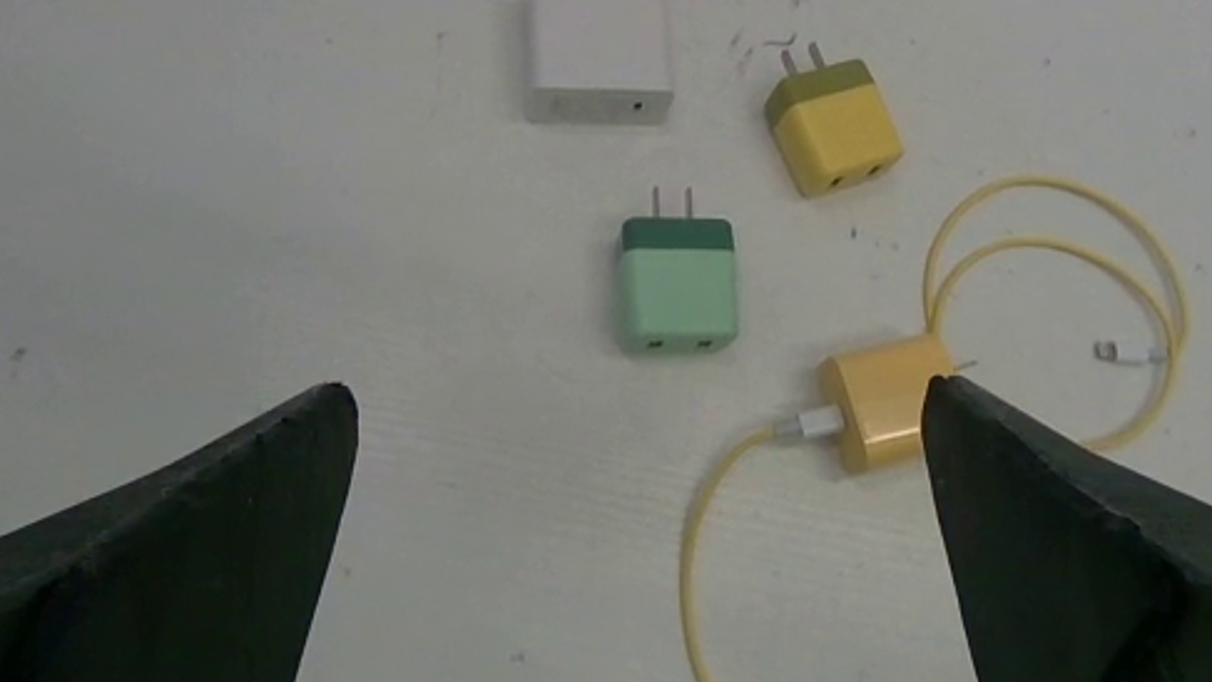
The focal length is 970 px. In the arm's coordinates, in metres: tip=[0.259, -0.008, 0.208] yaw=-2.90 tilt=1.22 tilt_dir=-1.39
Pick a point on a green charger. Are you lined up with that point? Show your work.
Green charger: pixel (680, 289)
Where the gripper would land, going straight down: (562, 519)
Error right in the image: about 0.036 m
Error up in the image: about 0.076 m
Image right, in the arm's axes = (cos(yaw), sin(yaw)) = (cos(-2.90), sin(-2.90)) = (-0.971, -0.239)
Image up, in the arm's axes = (-sin(yaw), cos(yaw)) = (0.239, -0.971)
Move = error right * image right + error up * image up = 0.036 * (-0.971, -0.239) + 0.076 * (0.239, -0.971) = (-0.017, -0.082) m
Goal = tip + move = (0.259, -0.008) + (-0.017, -0.082) = (0.242, -0.090) m
Distance to move = sqrt((-0.017)^2 + (-0.082)^2) = 0.084 m
Lined up (within 0.02 m)? 0.084 >= 0.02, so no
